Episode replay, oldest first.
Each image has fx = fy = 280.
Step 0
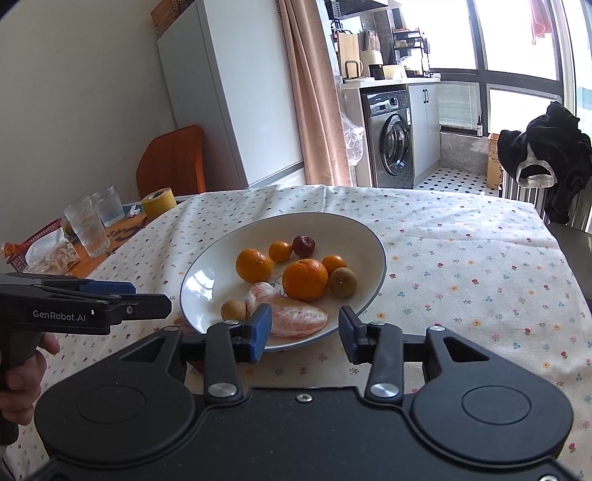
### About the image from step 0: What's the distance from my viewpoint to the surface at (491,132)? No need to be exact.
Approx. 1984 mm

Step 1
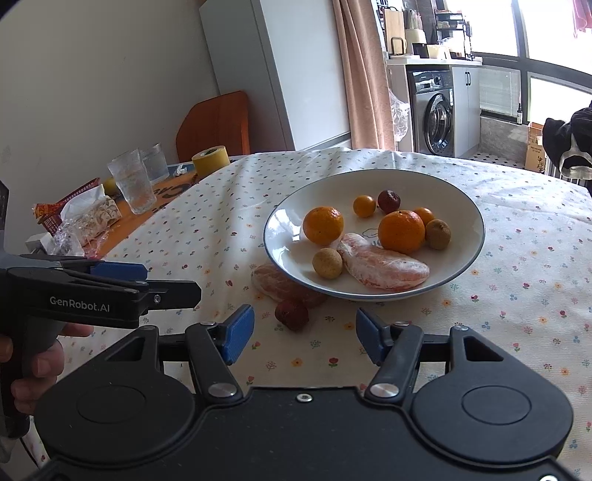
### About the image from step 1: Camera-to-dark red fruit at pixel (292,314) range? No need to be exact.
Approx. 197 mm

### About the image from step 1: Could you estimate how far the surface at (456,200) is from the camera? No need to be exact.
Approx. 248 mm

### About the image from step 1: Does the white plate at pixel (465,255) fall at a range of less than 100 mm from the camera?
No

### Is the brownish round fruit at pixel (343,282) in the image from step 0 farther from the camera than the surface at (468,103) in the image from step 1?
No

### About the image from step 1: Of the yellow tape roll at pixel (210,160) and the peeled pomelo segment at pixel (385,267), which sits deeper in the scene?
The yellow tape roll

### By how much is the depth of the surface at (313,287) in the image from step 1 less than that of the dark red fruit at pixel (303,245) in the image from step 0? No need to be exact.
123 mm

